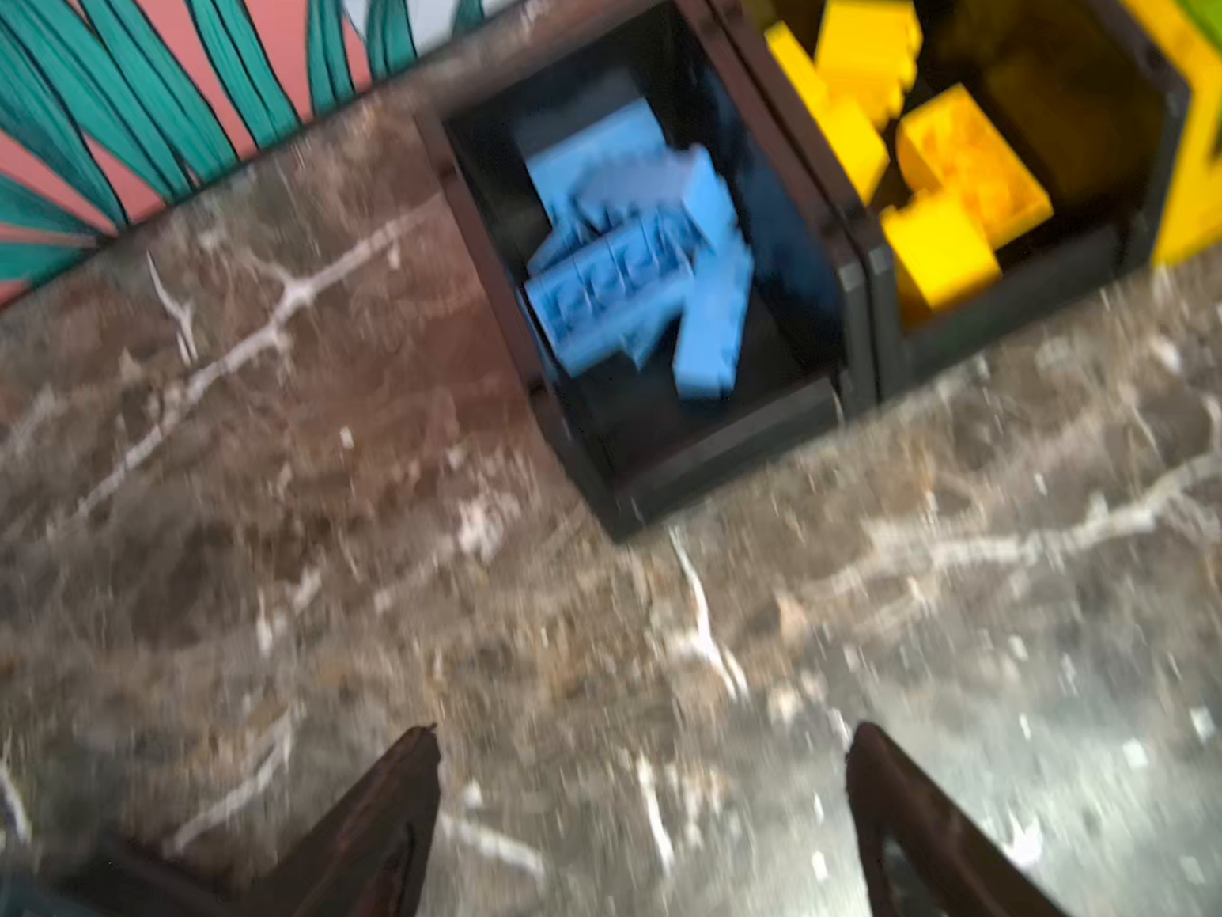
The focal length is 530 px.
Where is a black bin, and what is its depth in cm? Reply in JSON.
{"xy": [545, 100], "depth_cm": 22.5}
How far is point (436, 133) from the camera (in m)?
0.207
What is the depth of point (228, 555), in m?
0.274
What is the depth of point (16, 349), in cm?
31.0
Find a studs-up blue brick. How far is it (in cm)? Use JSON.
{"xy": [709, 344], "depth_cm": 22.8}
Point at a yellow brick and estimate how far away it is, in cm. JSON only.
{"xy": [946, 259], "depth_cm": 22.0}
